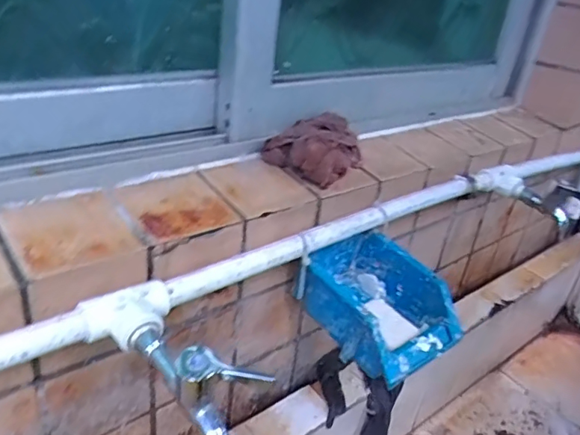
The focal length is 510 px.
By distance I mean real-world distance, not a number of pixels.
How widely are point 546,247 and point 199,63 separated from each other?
0.896 m

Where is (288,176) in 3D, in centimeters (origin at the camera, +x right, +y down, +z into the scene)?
(-0.1, -4.9, 60.9)

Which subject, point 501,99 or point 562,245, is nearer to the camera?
point 501,99

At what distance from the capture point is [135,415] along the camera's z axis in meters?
0.536

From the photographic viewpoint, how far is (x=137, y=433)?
55.3 cm

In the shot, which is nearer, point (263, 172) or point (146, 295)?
point (146, 295)

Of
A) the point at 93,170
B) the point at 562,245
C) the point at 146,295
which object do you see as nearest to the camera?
the point at 146,295

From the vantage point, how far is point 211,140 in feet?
1.983

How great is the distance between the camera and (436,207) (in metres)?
0.740

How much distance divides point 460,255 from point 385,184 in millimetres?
314

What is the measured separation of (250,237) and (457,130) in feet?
1.579

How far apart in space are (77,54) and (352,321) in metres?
0.390

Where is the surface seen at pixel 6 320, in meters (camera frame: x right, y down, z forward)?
(-0.219, 0.079, 0.393)

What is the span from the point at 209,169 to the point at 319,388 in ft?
1.094

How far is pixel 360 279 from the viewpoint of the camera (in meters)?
0.670

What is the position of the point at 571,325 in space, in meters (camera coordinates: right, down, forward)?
(0.659, 0.253, 1.193)

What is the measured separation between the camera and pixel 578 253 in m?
1.121

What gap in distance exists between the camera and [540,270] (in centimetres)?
104.4

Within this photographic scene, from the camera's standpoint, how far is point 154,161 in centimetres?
56.7

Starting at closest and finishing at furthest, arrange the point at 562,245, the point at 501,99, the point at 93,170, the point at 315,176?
1. the point at 93,170
2. the point at 315,176
3. the point at 501,99
4. the point at 562,245

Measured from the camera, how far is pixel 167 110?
0.580 metres

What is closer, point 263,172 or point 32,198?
point 32,198

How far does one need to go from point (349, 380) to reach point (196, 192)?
13.74 inches
